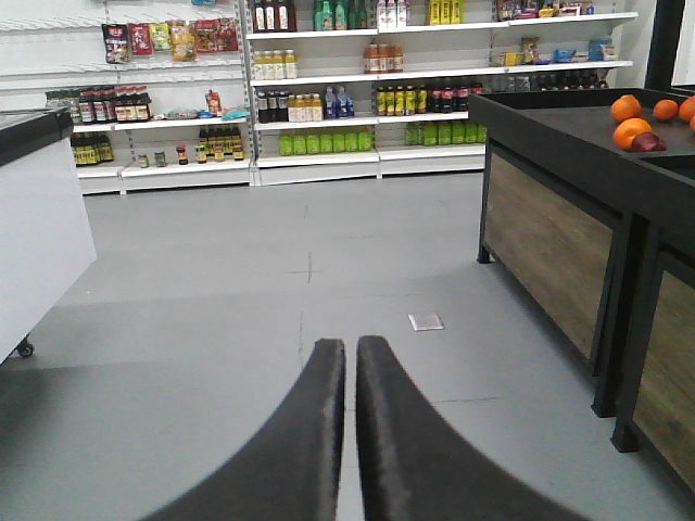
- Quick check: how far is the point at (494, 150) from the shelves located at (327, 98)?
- About 6.4 feet
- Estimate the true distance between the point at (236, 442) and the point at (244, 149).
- About 9.8 feet
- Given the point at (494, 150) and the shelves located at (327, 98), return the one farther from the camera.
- The shelves located at (327, 98)
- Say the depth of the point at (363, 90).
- About 13.5 feet
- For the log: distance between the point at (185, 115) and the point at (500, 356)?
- About 9.7 feet
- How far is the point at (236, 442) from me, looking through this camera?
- About 4.8 feet
